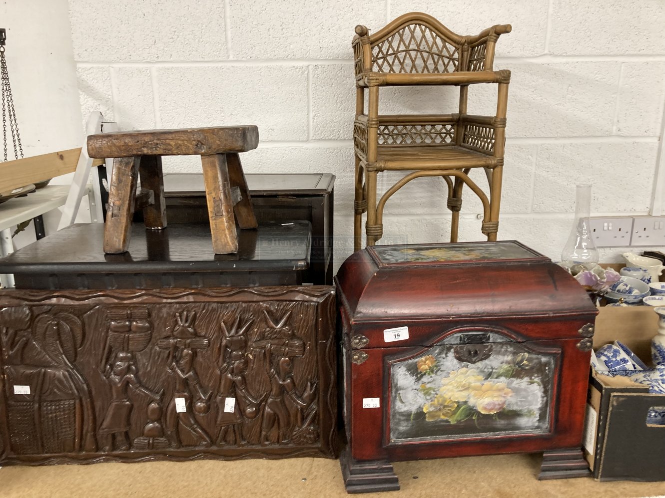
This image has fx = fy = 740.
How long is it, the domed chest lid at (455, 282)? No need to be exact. That's around 0.5 m.
